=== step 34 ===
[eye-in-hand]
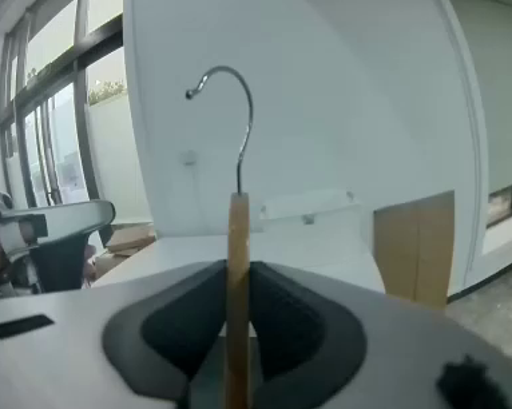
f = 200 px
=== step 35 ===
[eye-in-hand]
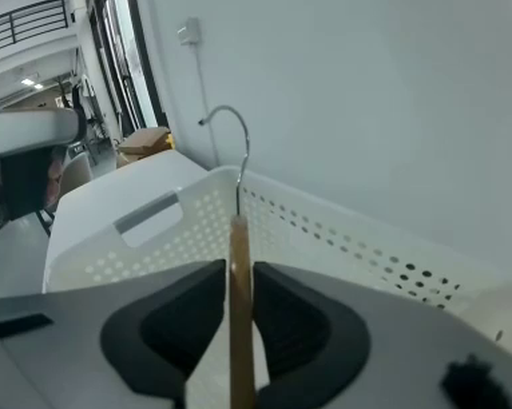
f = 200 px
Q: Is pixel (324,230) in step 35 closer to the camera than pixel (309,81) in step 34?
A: Yes.
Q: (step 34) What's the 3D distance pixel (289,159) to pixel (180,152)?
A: ~688 mm.
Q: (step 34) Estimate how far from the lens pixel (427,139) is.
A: ~1017 mm.
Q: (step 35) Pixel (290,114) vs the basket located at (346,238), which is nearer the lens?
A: The basket located at (346,238).
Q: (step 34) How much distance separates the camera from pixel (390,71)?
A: ~928 mm.
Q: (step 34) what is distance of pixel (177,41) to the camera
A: ~993 mm.
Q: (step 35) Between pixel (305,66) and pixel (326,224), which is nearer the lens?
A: Pixel (326,224).
